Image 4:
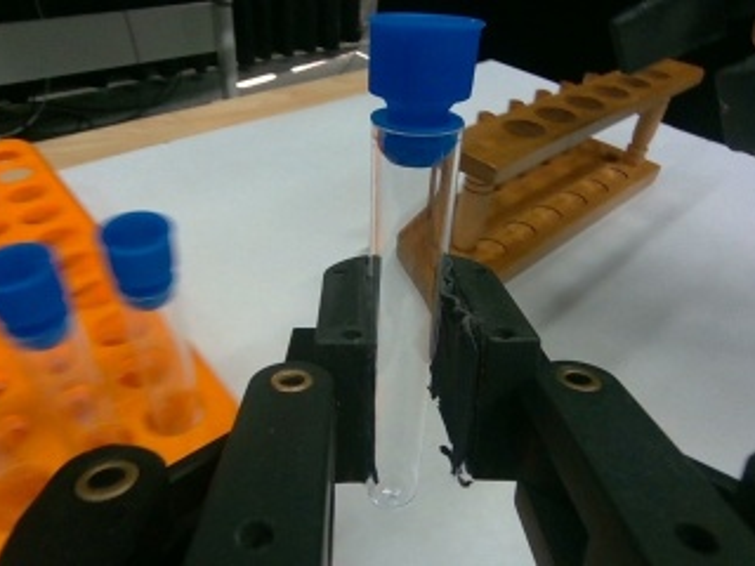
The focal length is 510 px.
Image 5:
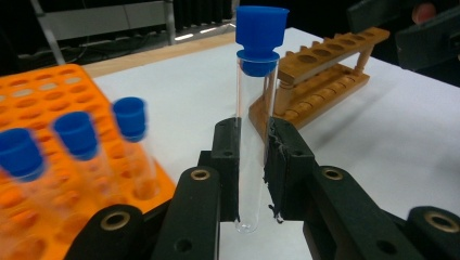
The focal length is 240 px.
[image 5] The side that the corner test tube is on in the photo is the left.
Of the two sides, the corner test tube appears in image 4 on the left.
